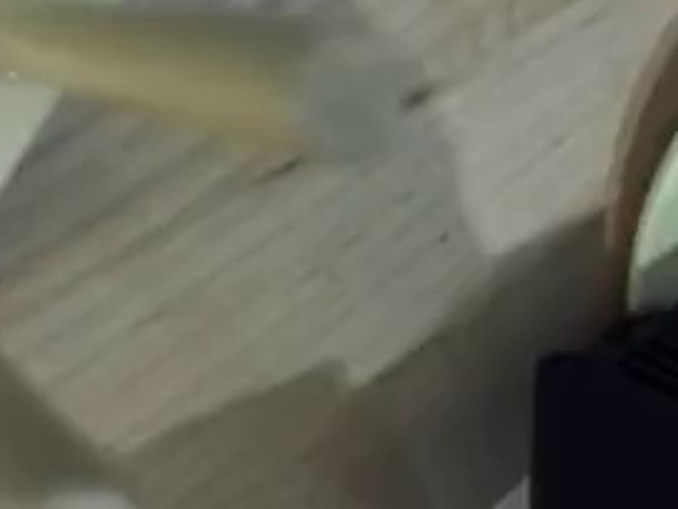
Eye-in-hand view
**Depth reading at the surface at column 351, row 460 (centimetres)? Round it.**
15 cm

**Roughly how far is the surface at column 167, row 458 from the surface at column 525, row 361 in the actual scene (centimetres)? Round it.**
7 cm

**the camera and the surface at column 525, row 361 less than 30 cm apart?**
Yes

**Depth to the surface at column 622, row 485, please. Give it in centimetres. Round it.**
13 cm

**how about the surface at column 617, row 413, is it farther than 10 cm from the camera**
Yes

